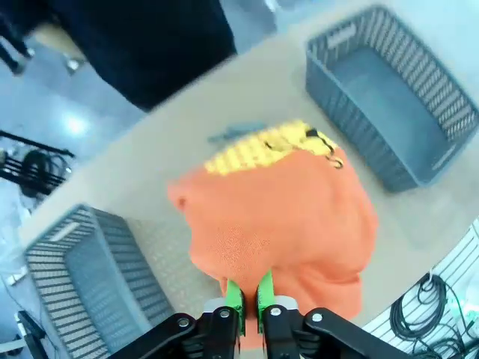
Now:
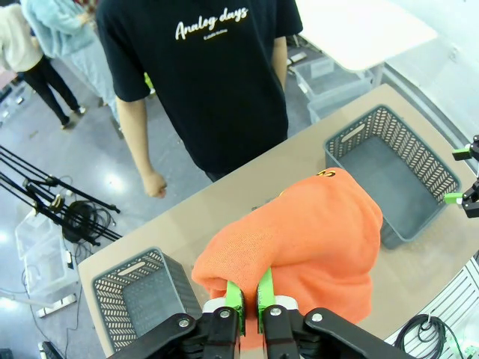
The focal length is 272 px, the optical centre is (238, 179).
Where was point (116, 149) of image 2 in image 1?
[67, 88]
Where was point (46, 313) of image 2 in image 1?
[15, 279]
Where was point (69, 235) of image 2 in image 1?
[26, 191]
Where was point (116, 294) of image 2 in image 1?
[55, 263]
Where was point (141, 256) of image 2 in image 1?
[69, 216]
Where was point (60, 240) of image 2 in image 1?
[18, 197]
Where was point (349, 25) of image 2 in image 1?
out of view
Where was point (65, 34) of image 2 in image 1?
out of view
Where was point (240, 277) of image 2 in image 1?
moved
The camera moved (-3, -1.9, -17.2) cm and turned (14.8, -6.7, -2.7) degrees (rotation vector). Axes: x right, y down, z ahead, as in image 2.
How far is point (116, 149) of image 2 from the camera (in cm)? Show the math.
Match in image 1: (67, 88)
Lens distortion: too large to triangulate
Depth ≈ 212.5 cm
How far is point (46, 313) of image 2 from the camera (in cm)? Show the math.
Match in image 1: (15, 279)
Lens distortion: too large to triangulate
Depth ≈ 155.1 cm
